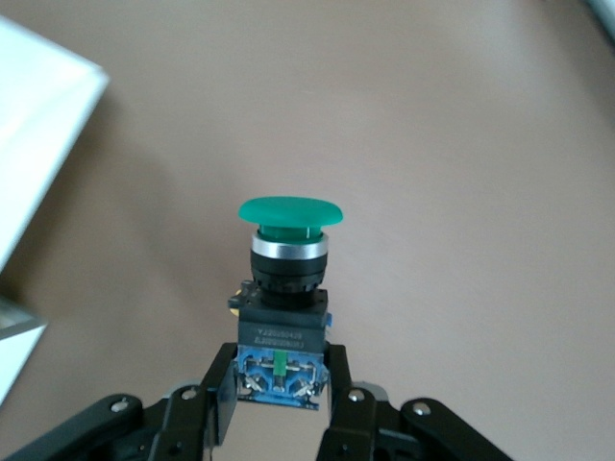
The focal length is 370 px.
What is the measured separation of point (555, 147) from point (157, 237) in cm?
39.4

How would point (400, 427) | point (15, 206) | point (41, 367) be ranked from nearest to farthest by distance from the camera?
point (400, 427) → point (15, 206) → point (41, 367)

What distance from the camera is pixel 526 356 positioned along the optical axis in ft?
1.167

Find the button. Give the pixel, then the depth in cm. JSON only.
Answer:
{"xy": [284, 288], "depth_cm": 13.4}

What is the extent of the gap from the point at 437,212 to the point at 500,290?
0.317ft

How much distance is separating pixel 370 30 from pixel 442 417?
0.355 metres

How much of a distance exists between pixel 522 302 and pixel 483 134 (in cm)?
16.6

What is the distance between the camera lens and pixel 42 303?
349 mm

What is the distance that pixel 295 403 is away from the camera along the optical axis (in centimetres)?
14.2

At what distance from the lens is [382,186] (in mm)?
355

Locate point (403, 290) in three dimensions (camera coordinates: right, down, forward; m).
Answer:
(0.089, 0.056, 0.355)

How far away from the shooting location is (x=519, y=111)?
358 millimetres

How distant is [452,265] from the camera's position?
0.356 m

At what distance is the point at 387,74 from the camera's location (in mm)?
357

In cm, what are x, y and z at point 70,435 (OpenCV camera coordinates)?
(-6.3, 5.4, 9.8)

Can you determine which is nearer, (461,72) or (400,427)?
(400,427)

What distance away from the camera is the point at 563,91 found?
14.14 inches

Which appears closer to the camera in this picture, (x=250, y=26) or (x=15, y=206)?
(x=15, y=206)
